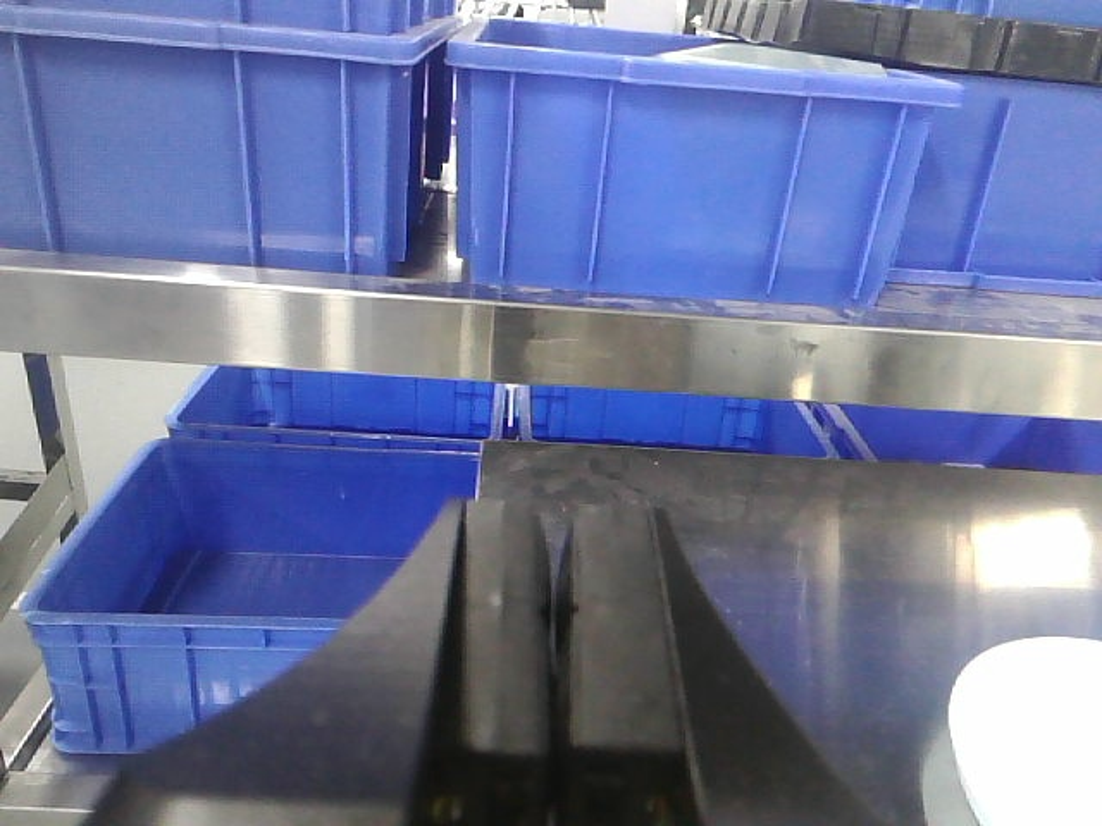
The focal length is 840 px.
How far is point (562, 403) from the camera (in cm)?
138.5
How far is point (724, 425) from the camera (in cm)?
145.0
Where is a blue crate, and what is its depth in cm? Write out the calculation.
Position in the image: (625, 171)
Edge pixels: (459, 148), (912, 185)
Span in the image = sqrt((912 - 459)^2 + (185 - 148)^2) = 455 px
Real span ≈ 32.0 cm
Distance from the camera = focal length * real span / span in the image = 840 * 32.0 / 455 = 59.1 cm
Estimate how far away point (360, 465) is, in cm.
107.4
